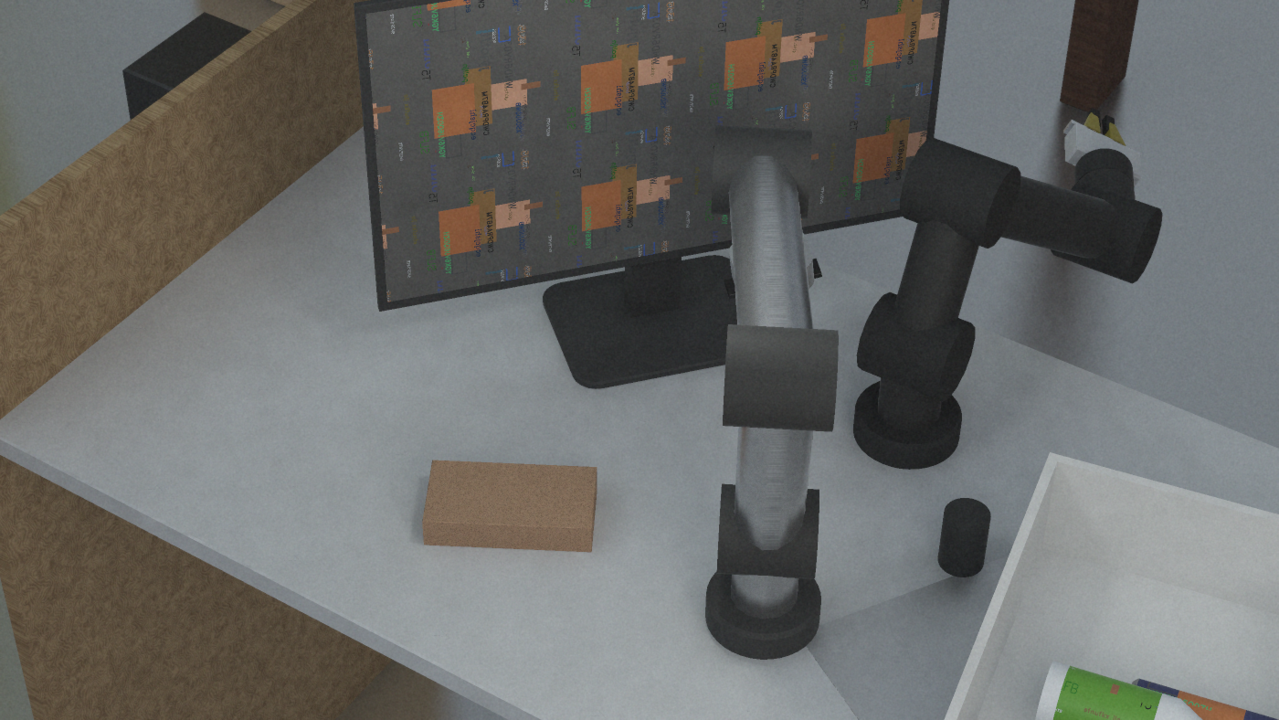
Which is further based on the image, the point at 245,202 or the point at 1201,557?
the point at 245,202

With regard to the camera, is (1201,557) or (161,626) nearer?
(1201,557)

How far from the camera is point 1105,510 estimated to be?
90.87 inches

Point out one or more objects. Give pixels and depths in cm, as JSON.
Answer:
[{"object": "monitor", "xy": [622, 150], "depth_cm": 244.5}]

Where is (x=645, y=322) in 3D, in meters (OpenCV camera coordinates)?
(0.006, -0.040, 2.605)

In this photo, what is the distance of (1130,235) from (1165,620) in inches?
16.82

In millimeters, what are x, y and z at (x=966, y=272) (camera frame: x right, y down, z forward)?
(316, -84, 2365)

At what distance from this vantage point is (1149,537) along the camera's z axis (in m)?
2.31

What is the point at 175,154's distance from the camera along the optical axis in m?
2.58

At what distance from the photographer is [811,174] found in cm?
253.9

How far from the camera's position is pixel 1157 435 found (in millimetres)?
2498

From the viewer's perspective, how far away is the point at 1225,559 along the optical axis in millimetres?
2290

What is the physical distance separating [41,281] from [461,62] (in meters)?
0.50

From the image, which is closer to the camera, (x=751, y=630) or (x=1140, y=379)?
(x=751, y=630)

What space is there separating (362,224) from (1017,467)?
0.79 m

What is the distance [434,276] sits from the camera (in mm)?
2480

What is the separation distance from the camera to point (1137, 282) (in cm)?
411.4

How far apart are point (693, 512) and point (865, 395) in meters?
0.22
